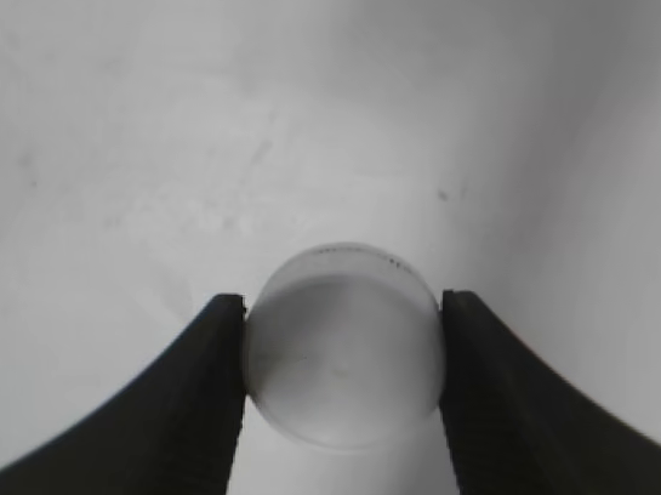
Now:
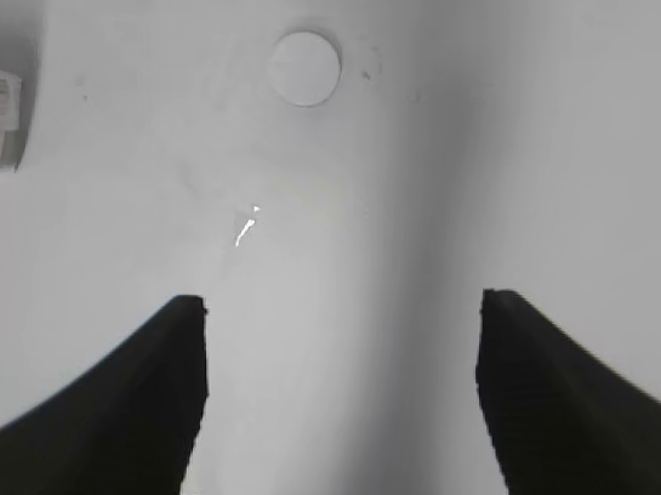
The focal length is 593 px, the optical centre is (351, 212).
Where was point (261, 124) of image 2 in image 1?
[277, 245]
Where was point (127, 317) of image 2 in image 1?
hidden
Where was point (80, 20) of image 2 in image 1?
[7, 68]
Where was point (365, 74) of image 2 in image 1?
[443, 196]
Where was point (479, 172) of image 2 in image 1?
[591, 348]
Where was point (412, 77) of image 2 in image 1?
[517, 208]
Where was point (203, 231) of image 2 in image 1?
hidden
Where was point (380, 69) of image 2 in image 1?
[467, 192]
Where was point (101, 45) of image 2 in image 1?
[41, 109]
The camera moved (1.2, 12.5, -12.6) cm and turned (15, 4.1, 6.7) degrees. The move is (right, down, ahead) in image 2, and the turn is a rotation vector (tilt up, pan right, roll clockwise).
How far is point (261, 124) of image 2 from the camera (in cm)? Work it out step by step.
In image 1: (277, 245)
Lens distortion: small
With the camera's turn undone = (277, 245) rotated by (-15, -4.1, -6.7) degrees = (242, 420)
Shift in y = 420 - 124 = 296 px
Pixels from centre = 420 - 212 = 208 px
Depth = (focal length * move down - pixels from centre * move ahead) / shift = (593 * 12.5 - 208 * (-12.6)) / 296 = (7412.5 - (-2620.8)) / 296 = 10033.3 / 296 = 33.9 cm
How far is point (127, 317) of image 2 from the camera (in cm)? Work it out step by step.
In image 1: hidden, so can't triangulate
Depth by eye: about 35.4 cm
